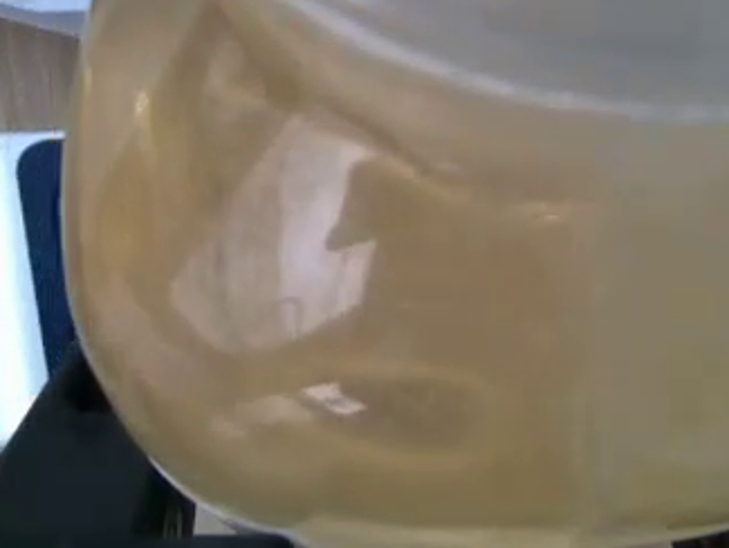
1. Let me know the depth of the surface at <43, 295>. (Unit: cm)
~20.9 centimetres
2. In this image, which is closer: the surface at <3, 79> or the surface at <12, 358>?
the surface at <12, 358>
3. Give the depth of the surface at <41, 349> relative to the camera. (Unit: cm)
~20.6 centimetres
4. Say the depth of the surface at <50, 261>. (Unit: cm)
~21.3 centimetres
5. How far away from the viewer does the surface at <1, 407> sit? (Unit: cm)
~20.2 centimetres
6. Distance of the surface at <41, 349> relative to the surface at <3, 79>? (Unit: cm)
~13.0 centimetres
